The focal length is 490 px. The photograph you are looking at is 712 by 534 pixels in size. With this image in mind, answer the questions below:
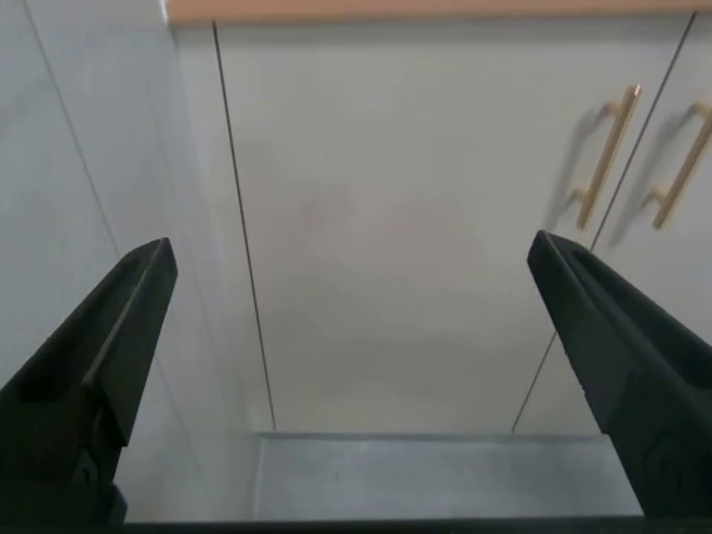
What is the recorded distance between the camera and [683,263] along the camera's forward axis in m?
0.60

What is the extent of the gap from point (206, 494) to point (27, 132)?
1.435 ft

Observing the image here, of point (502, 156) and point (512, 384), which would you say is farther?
point (512, 384)

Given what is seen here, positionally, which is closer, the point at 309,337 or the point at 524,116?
the point at 524,116

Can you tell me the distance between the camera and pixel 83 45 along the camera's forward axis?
0.762 ft

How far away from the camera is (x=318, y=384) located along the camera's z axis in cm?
70.6

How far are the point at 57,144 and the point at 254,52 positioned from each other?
8.67 inches

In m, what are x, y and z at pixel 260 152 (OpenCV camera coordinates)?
(-0.092, -0.109, 0.451)

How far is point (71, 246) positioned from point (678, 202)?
55.2 cm

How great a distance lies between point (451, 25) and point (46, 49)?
30.6 cm

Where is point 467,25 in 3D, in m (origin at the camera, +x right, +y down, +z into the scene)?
(0.090, -0.196, 0.399)

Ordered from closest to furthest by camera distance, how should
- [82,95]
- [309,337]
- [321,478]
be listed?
[82,95], [309,337], [321,478]

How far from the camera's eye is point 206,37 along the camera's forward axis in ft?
1.24

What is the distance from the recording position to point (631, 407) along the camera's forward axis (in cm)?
8.9

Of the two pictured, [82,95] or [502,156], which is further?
[502,156]

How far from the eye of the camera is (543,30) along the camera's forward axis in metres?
0.41

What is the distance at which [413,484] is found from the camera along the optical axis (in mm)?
865

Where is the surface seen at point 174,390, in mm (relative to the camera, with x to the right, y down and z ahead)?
(-154, 105, 393)

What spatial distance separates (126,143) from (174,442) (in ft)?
0.83

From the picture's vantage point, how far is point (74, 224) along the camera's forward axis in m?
0.23

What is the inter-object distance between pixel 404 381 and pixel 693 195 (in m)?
0.42

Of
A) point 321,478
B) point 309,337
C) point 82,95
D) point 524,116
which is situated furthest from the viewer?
point 321,478

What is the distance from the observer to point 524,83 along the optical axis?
1.443 ft
